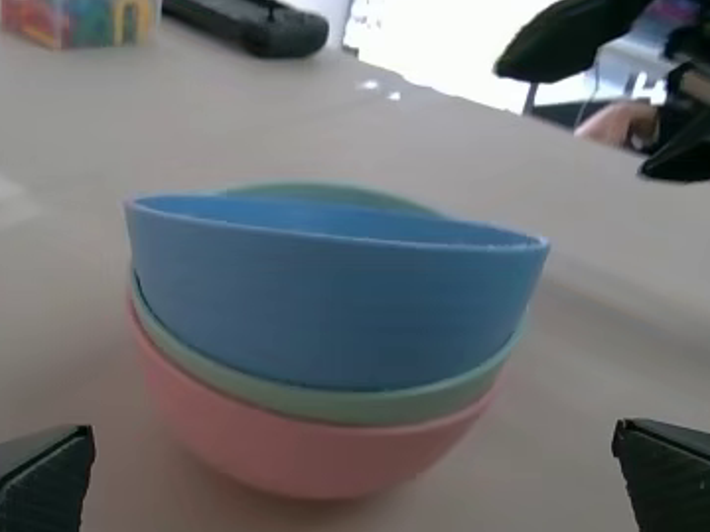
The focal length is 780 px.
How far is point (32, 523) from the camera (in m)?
0.081
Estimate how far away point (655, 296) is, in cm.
47.1
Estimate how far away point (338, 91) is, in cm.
72.7
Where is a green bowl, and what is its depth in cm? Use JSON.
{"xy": [359, 402], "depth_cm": 22.0}
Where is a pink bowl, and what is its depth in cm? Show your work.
Location: (302, 452)
Endpoints: (150, 391), (443, 452)
Size in pixels = sqrt((443 - 150)^2 + (452 - 391)^2) = 299 px
Real size: about 9.5 cm
Depth = focal length * real size / size in pixels = 780 * 9.5 / 299 = 24.8 cm
